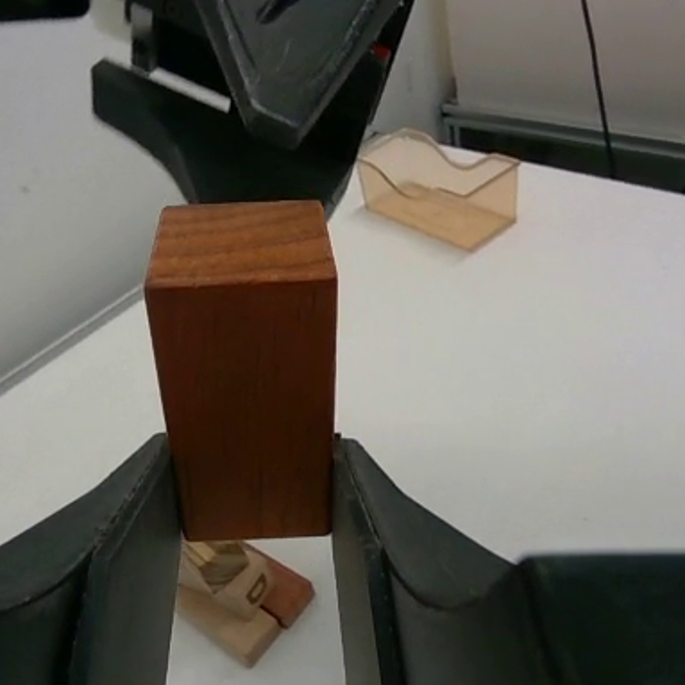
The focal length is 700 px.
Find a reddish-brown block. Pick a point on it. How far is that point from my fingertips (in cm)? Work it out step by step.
Where the fingertips would meet: at (255, 453), depth ≈ 14.9 cm
Reddish-brown block: at (247, 367), depth ≈ 12.2 cm
Forward = object depth − fingertip depth = 12.2 − 14.9 = -2.7 cm
Right of the fingertips ≈ 0.0 cm
Down from the fingertips ≈ -1.8 cm
Total distance = √(forward² + right² + down²) = √((-2.7)² + 0.0² + (-1.8)²) = 3.2 cm
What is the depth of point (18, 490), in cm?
58.0
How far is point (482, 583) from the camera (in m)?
0.072
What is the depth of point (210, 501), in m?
0.139
